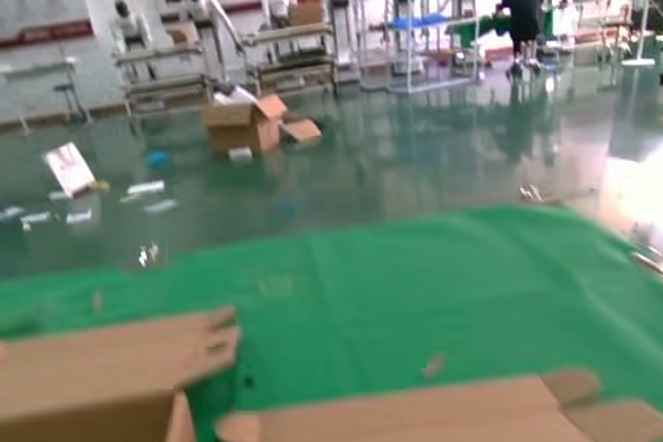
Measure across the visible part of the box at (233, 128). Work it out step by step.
Physical size ≈ 59.8 cm
Edges: (207, 132), (279, 122)
Apparent size = √((279 − 207)² + (132 − 122)²) = 73 px
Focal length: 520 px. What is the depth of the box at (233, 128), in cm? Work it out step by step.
Distance = focal length × physical size ÷ apparent size = 520 × 59.8 ÷ 73 = 426.0 cm
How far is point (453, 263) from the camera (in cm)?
64.5
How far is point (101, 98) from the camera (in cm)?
639.7
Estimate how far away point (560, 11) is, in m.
5.906
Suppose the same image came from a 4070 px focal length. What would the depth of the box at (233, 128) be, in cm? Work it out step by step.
Distance = focal length × physical size ÷ apparent size = 4070 × 59.8 ÷ 73 = 3334.1 cm
